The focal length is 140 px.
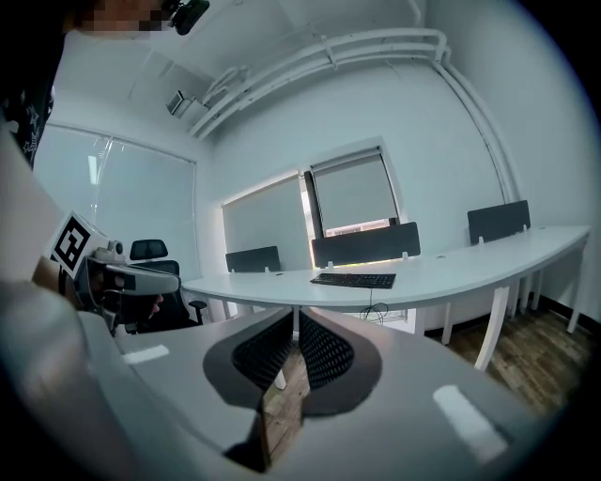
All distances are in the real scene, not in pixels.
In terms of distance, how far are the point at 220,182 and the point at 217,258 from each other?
1.058 metres

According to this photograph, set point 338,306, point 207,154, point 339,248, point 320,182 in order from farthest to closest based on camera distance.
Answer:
point 207,154 > point 320,182 > point 339,248 > point 338,306

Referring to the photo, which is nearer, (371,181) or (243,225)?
(371,181)

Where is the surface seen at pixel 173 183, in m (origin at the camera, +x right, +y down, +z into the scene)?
(-1.537, -0.669, 1.339)

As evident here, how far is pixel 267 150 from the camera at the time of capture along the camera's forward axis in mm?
1410

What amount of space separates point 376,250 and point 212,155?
2523 millimetres

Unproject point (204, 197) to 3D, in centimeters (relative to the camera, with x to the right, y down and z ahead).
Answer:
(-130.7, -56.0, 171.5)

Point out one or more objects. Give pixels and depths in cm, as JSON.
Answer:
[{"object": "keyboard", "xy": [354, 280], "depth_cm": 64.3}]

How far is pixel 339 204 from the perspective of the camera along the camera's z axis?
1.294 metres

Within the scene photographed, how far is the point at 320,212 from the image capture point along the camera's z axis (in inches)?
54.17

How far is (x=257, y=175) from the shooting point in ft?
4.795

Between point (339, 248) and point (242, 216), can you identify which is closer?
point (339, 248)

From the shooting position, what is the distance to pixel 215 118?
4.733 ft

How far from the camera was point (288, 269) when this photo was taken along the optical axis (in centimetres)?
145.1

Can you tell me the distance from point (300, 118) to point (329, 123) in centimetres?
34.8

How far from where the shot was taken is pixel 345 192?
1268 mm

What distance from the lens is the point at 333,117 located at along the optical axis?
3.594ft

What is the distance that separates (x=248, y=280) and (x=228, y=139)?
6.566 ft
